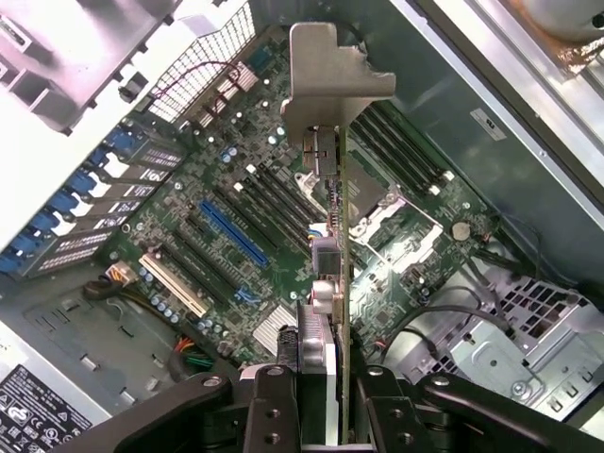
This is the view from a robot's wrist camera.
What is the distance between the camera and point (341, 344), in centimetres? 12.4 centimetres.
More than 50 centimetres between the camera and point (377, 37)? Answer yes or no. No.
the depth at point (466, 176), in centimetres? 37.8 centimetres.
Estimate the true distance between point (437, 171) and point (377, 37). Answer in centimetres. 15.1 centimetres.
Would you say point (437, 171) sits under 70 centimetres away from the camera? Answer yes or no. Yes.
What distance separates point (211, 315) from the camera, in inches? 15.4 inches.
